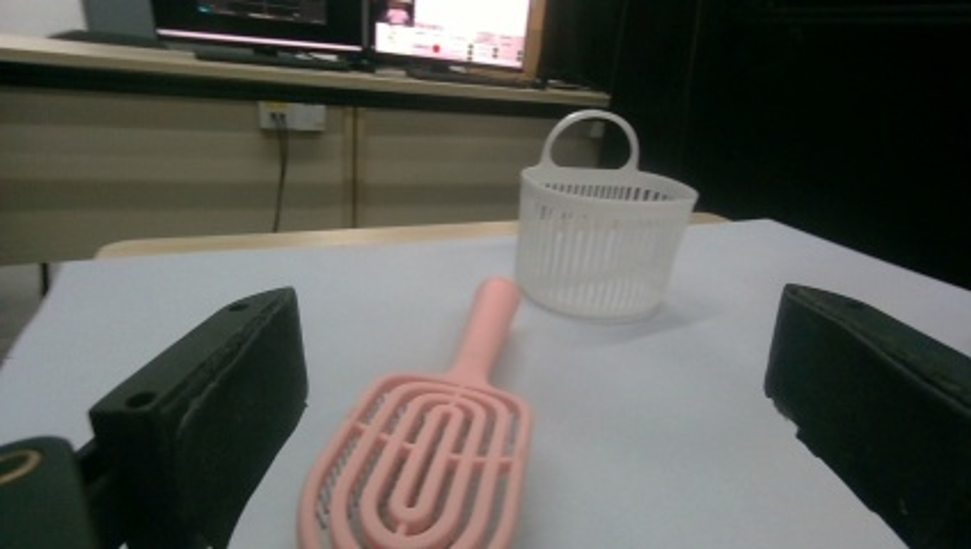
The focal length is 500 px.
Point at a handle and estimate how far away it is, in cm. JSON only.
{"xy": [498, 296], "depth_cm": 32.0}
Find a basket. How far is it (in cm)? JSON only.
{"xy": [605, 218], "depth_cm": 33.7}
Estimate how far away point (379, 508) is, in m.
0.169
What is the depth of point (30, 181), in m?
1.179
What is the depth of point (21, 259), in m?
1.236
